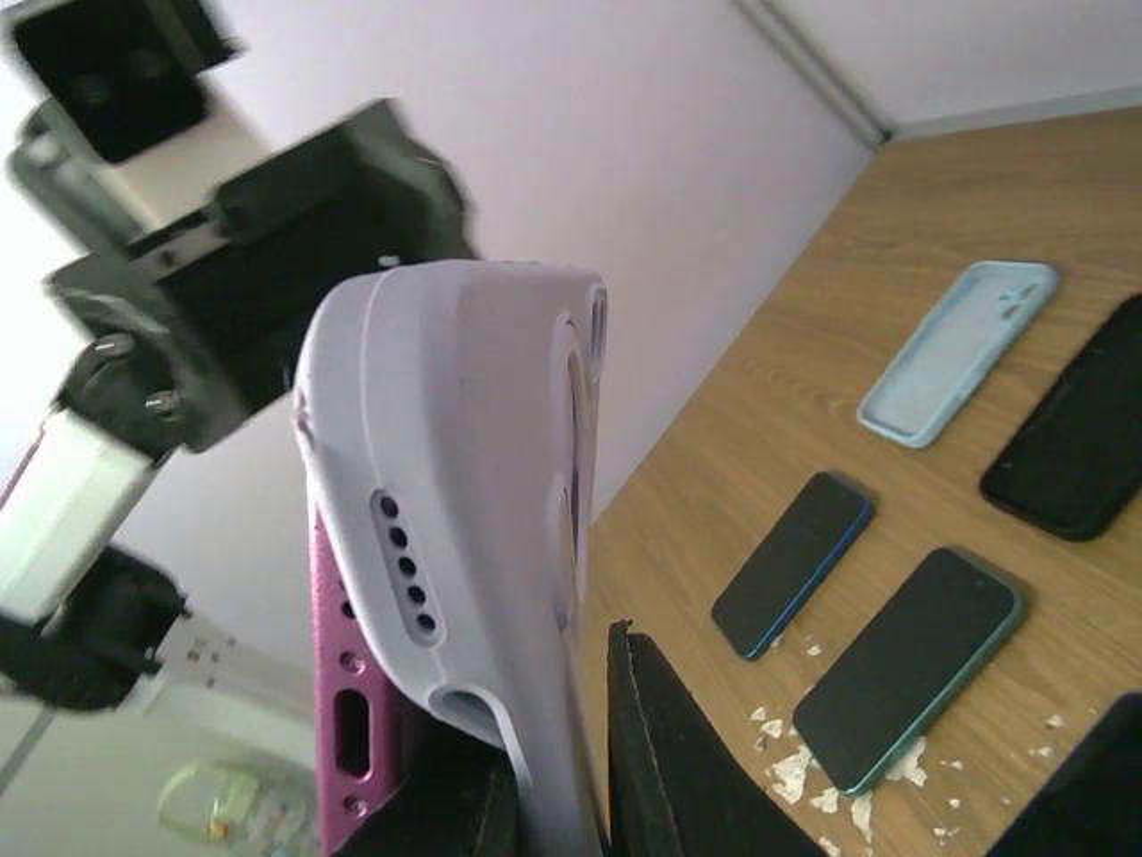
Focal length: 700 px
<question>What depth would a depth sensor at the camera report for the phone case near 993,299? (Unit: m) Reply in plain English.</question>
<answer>The range from the camera to the phone case near 993,299 is 0.500 m.</answer>
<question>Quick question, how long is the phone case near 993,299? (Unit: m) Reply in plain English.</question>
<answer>The span of the phone case near 993,299 along its longest direction is 0.155 m.</answer>
